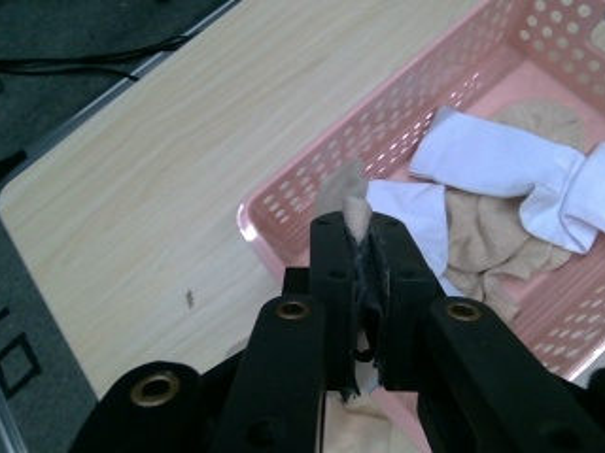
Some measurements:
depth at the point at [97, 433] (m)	0.05
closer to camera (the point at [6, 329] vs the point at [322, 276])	point at [322, 276]
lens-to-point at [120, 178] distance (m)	0.40
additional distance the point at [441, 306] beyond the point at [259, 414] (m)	0.02
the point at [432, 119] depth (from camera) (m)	0.34
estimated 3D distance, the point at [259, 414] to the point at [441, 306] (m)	0.04
